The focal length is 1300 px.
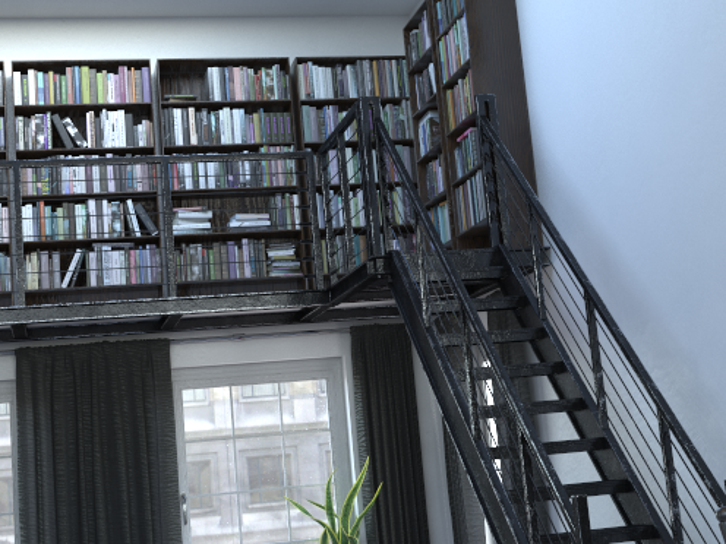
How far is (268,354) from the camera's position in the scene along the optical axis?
8.38 m

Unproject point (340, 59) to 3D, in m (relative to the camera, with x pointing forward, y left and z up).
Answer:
(8.53, 0.15, 1.41)

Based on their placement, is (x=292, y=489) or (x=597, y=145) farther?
(x=292, y=489)

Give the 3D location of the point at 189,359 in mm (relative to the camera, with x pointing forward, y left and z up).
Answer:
(8253, 1099, -549)

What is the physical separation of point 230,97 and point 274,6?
72 centimetres

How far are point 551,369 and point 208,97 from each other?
11.4 feet

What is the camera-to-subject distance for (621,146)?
5.79 m

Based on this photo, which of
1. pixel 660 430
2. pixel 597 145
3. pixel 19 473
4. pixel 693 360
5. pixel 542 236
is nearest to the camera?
pixel 660 430

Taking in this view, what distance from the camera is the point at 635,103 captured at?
5622 millimetres

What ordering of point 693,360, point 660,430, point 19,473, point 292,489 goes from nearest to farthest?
1. point 660,430
2. point 693,360
3. point 19,473
4. point 292,489

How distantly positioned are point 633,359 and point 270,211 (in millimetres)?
3650

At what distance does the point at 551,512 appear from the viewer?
689cm

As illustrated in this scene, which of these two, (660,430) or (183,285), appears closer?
(660,430)

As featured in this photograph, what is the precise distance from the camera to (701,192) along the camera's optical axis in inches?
201

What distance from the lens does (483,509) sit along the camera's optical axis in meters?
5.25

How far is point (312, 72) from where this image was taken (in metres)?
8.46

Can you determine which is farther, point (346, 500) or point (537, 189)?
point (346, 500)

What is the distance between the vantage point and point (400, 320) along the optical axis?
8607mm

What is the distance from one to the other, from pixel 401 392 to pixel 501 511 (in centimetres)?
335

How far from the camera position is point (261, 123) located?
8.32m

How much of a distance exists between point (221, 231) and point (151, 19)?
1.50 m

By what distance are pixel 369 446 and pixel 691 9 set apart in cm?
406

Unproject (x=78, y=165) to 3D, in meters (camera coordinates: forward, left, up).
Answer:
(7.37, 1.62, 0.61)
